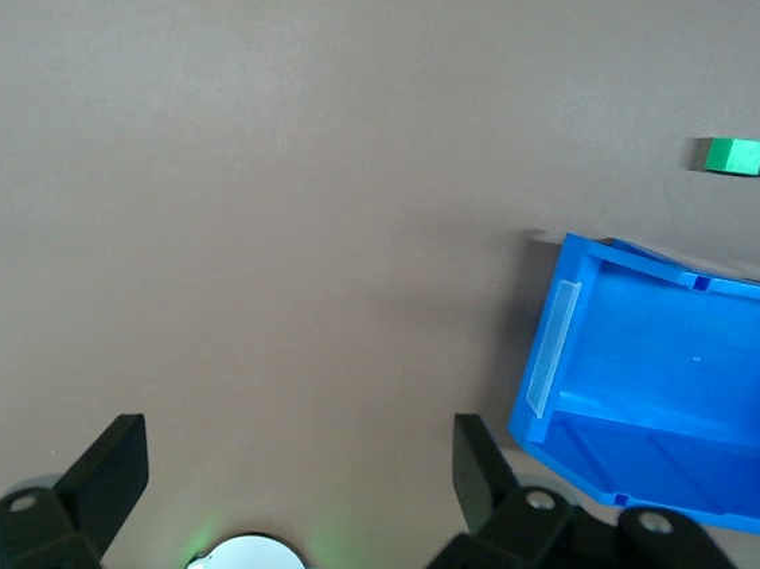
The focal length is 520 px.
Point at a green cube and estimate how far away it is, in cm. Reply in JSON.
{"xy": [731, 155], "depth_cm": 54.0}
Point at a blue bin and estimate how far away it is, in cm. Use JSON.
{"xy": [639, 401], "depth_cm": 63.2}
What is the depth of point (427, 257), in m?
0.612
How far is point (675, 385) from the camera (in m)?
0.625
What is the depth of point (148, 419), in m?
0.675
